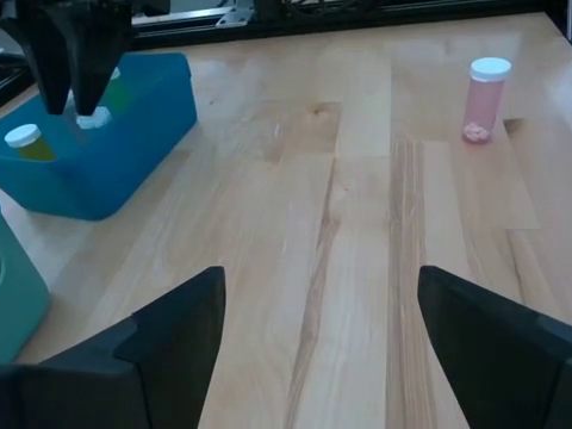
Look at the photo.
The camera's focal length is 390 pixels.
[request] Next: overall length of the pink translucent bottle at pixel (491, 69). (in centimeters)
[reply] ~6.5 centimeters
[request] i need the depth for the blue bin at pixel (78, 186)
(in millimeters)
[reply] ~288 millimeters
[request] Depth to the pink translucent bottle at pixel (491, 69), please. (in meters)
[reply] ~0.273 meters
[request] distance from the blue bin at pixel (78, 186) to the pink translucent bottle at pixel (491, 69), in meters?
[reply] ~0.314 meters
